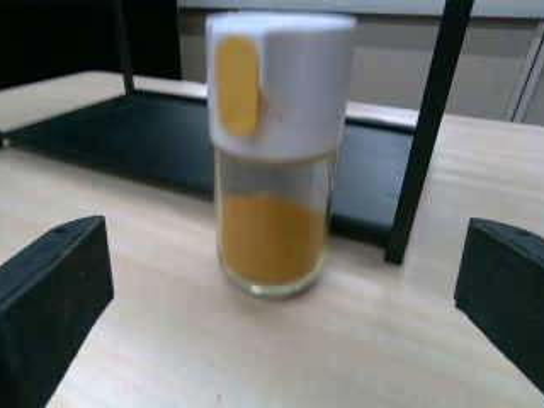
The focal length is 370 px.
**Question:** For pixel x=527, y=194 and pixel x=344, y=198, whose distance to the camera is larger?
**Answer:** Pixel x=527, y=194 lies farther out.

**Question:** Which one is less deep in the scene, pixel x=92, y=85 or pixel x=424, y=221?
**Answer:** It looks like pixel x=424, y=221 is nearer.

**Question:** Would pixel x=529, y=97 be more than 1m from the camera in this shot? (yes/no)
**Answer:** Yes

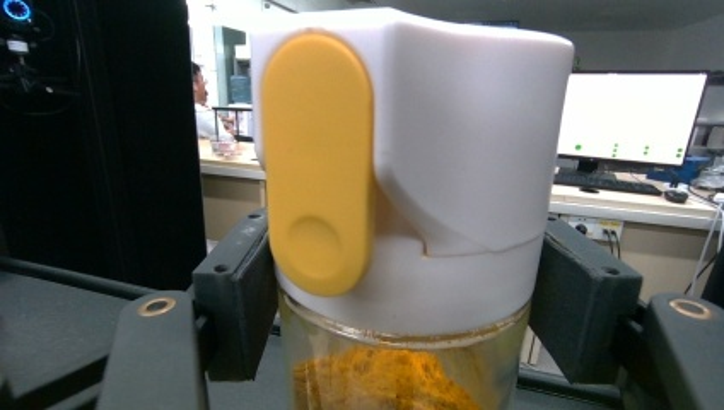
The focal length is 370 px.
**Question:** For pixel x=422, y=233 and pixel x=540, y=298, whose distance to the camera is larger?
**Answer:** Pixel x=540, y=298 lies farther out.

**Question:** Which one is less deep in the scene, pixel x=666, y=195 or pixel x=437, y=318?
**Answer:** It looks like pixel x=437, y=318 is nearer.

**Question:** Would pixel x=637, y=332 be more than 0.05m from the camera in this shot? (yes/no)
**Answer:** Yes

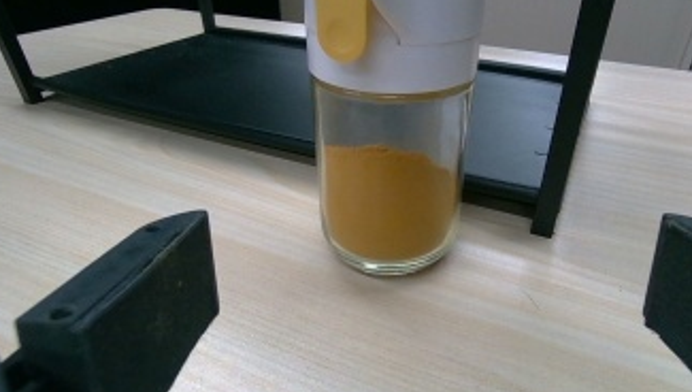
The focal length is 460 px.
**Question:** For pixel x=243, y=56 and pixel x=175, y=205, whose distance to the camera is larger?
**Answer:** Pixel x=243, y=56 lies farther out.

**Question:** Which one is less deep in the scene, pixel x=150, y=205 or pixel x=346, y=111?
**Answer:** It looks like pixel x=346, y=111 is nearer.

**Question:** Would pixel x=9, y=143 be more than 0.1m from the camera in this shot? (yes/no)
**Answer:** Yes

